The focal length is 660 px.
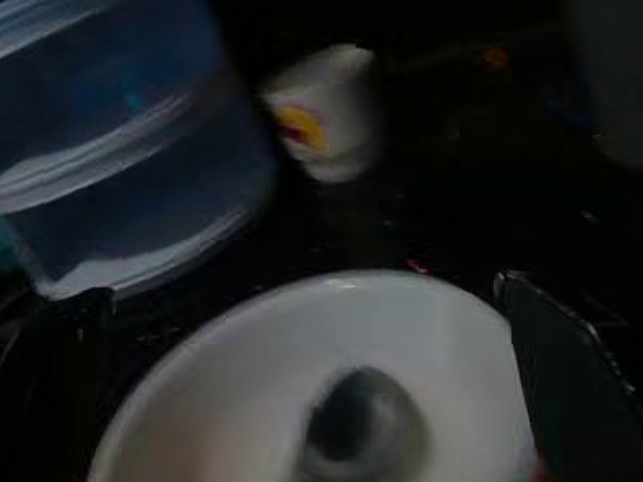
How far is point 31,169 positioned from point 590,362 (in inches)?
17.99

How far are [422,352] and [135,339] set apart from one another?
245 millimetres

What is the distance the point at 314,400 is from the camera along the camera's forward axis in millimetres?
273

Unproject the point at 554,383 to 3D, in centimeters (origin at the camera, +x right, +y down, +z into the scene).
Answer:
(3.1, 1.9, 9.3)

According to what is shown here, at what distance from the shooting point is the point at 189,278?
19.23 inches

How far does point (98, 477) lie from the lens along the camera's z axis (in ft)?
0.773

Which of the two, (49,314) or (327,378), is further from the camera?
(327,378)

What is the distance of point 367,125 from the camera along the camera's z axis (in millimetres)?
512

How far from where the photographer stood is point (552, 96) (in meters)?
0.490

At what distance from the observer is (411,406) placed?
0.257 meters

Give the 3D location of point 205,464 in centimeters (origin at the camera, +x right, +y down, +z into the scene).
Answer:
(-4.7, 9.0, 26.5)

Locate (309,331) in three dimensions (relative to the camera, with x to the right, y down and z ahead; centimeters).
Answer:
(-0.6, 3.8, 27.9)

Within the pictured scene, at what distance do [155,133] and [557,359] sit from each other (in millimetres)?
403

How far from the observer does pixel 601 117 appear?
38.4cm

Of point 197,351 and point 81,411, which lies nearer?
point 81,411

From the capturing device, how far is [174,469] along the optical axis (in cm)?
25.8

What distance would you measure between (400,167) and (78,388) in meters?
0.442

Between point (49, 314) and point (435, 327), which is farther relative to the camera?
point (435, 327)

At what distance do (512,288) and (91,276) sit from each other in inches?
17.97

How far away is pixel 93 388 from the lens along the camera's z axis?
0.088m

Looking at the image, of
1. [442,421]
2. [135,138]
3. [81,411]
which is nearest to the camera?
[81,411]

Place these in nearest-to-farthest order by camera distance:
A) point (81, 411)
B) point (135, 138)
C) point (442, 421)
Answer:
point (81, 411) < point (442, 421) < point (135, 138)

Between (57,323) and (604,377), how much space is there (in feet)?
0.223
